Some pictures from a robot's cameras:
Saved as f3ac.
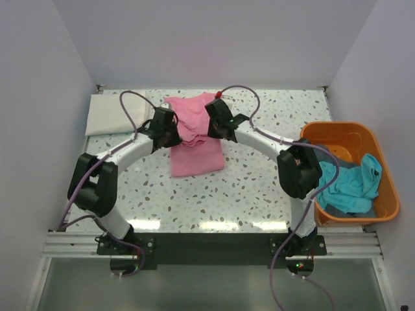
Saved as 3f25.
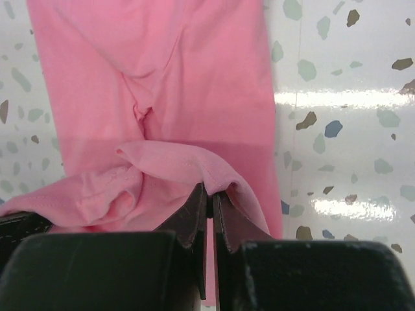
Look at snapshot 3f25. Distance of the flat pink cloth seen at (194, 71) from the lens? Roughly 0.214 m.
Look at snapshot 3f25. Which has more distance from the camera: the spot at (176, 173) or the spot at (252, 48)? My answer is the spot at (252, 48).
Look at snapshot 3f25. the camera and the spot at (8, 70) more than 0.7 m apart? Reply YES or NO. NO
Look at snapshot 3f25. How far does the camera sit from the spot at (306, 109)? About 0.215 m from the camera.
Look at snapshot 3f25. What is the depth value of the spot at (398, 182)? It's 0.208 m away.
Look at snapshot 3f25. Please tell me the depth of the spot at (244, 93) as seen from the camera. Its depth is about 0.212 m.
